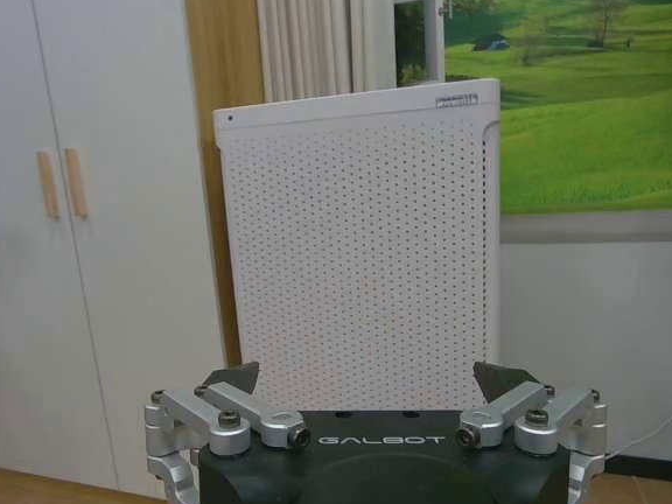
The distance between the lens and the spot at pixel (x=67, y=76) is 108.8 cm.
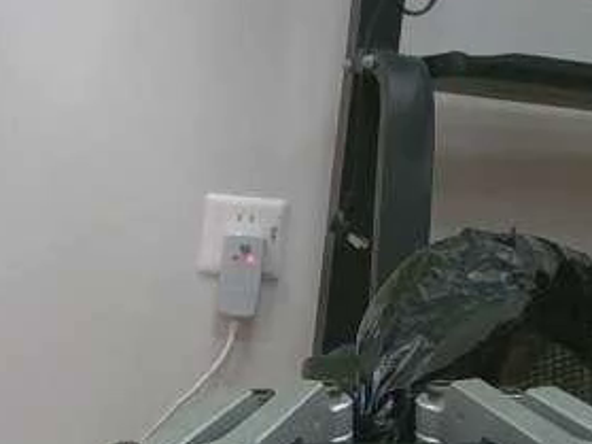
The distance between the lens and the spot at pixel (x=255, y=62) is 87.5 cm.
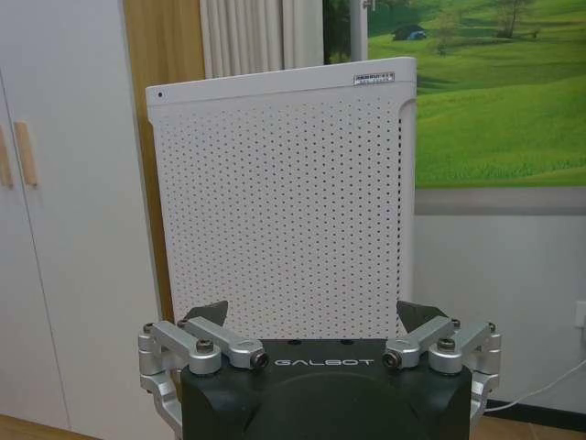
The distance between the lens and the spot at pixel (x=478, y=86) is 103.8 cm.
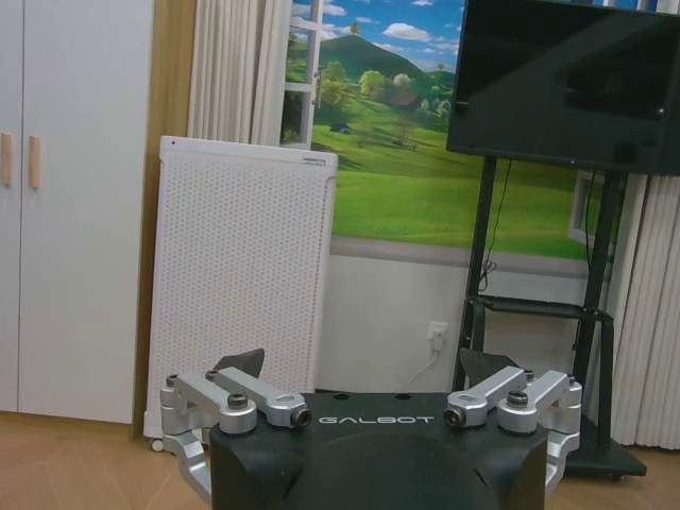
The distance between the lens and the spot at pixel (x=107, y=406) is 144.9 cm.
